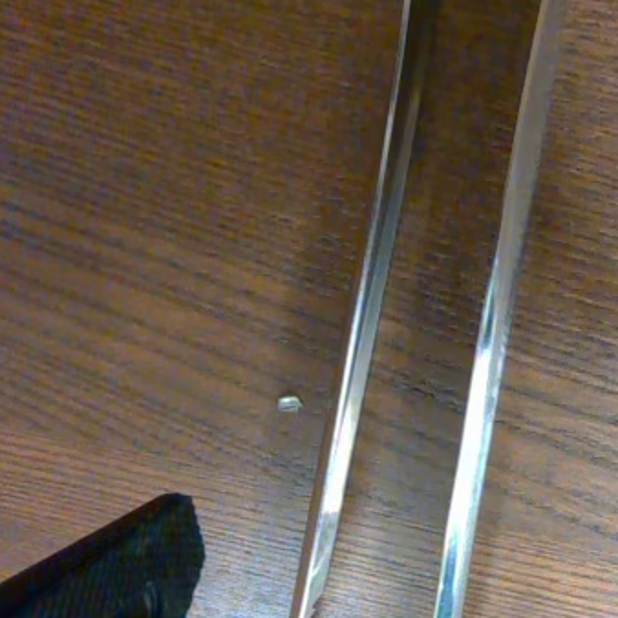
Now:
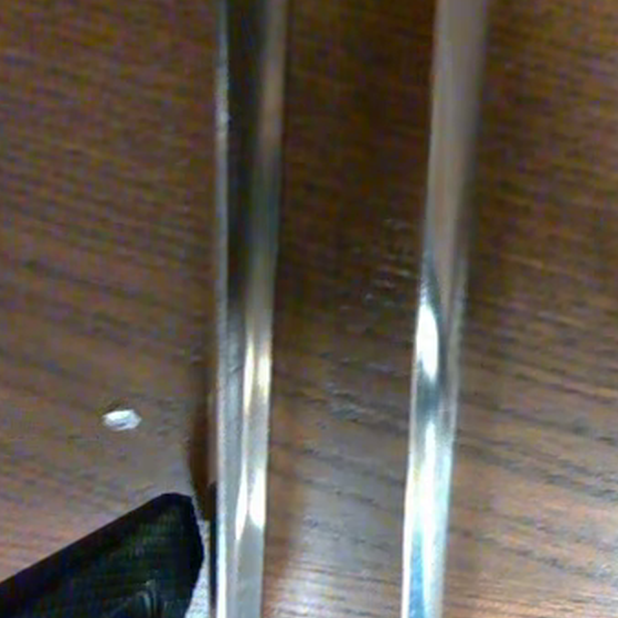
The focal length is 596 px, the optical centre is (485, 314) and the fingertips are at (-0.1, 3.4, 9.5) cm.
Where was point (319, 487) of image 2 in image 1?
[424, 461]
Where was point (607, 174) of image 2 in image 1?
out of view
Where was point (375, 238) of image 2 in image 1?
[477, 280]
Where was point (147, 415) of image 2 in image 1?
[307, 401]
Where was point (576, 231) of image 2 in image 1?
[616, 278]
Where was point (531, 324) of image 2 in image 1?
[582, 342]
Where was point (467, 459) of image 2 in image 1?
[533, 442]
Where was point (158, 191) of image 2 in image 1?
[335, 246]
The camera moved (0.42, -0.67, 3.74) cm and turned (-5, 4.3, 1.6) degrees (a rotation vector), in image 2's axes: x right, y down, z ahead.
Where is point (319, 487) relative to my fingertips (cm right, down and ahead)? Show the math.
In image 1: (424, 461)
Lens distortion: small
Without the rotation = (424, 461) rotated by (5, -4.3, -1.6) degrees = (383, 410)
Disparity in y = 410 − 487 = -77 px
Pixels from centre = 410 − 314 = 96 px
Depth = (focal length × move down − pixels from centre × move ahead) / disparity = (596 × (-0.67) − 96 × 3.74) / (-77) = (-399.32 − 359.04) / (-77) = -758.36 / (-77) = 9.8 cm
Right of the camera = (x − centre x) × depth / focal length = (319 − 485) × 9.8 / 596 = -2.7 cm
Down from the camera = (y − centre y) × depth / focal length = (487 − 314) × 9.8 / 596 = 2.8 cm
From the fingertips = (right, down, depth) − fingertips = (-2.7, 2.8, 9.8) − (-0.1, 3.4, 9.5) = (-2.6, -0.6, 0.3) cm
Between the fingers? maybe
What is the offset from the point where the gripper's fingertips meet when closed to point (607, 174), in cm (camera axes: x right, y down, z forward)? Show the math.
In image 1: out of view, so can't triangulate
Estimated depth ≈ 7.7 cm
Right of the camera = (x − centre x) × depth / focal length = (607 − 485) × 7.7 / 596 = 1.6 cm
Down from the camera = (y − centre y) × depth / focal length = (174 − 314) × 7.7 / 596 = -1.8 cm
From the fingertips = (right, down, depth) − fingertips = (1.6, -1.8, 7.7) − (-0.1, 3.4, 9.5) = (1.7, -5.2, -1.8) cm
Between the fingers? no
